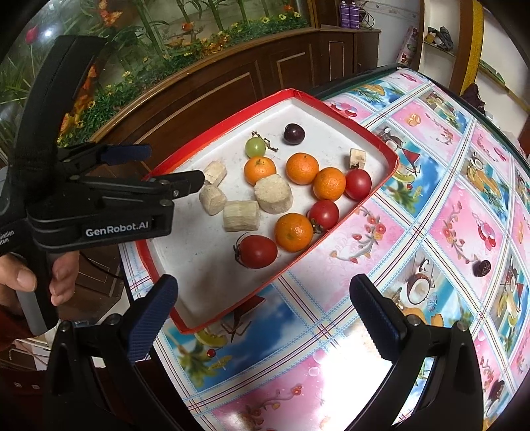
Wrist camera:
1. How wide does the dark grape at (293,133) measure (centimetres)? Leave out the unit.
2.6
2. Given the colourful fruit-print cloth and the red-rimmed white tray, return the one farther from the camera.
red-rimmed white tray
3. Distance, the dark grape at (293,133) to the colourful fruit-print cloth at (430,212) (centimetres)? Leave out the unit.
19.3
